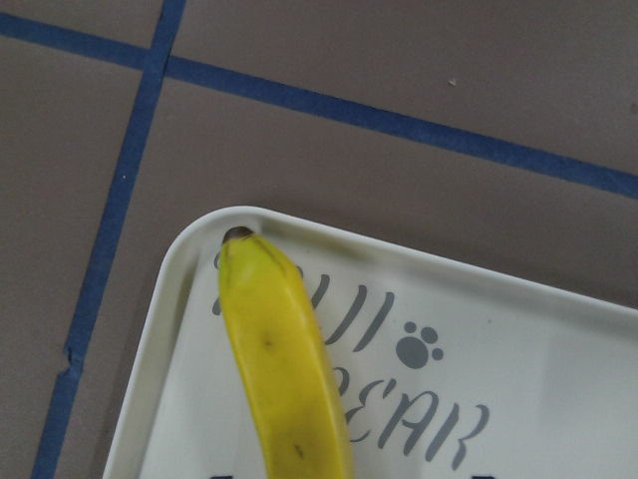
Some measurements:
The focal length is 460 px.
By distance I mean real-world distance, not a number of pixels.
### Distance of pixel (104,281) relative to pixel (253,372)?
85 mm

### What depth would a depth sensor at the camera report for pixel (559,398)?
193 mm

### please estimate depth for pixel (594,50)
198 mm

